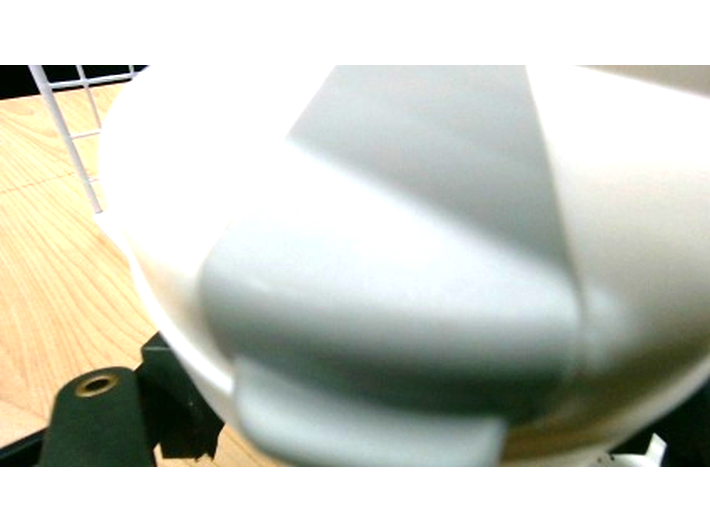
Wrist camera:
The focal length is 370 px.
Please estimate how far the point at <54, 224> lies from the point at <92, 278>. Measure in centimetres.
6.1
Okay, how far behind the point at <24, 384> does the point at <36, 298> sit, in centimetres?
3.1
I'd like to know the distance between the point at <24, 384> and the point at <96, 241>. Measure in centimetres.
9.5
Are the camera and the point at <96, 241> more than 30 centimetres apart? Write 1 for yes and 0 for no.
0
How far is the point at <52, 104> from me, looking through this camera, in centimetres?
17.7
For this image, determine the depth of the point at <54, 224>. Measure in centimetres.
23.2
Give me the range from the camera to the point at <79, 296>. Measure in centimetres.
19.7
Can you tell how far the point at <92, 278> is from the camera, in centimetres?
20.6
